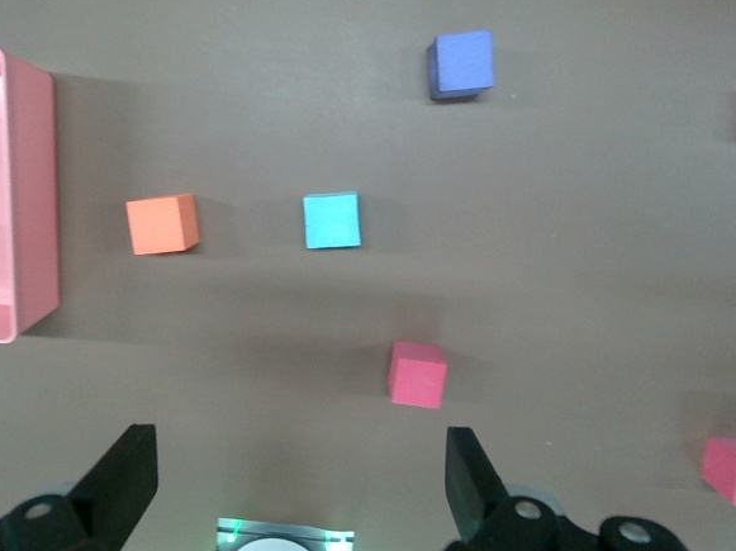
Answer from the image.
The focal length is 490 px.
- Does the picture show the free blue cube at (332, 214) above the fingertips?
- Yes.
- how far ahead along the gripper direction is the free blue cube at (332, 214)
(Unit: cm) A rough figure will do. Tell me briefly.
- Roughly 40 centimeters.
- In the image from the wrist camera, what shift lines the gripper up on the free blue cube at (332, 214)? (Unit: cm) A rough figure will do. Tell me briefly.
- 1 centimeter right and 7 centimeters up, then it's aligned.
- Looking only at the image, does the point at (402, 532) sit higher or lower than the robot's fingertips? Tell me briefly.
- The point at (402, 532) is lower in the image.
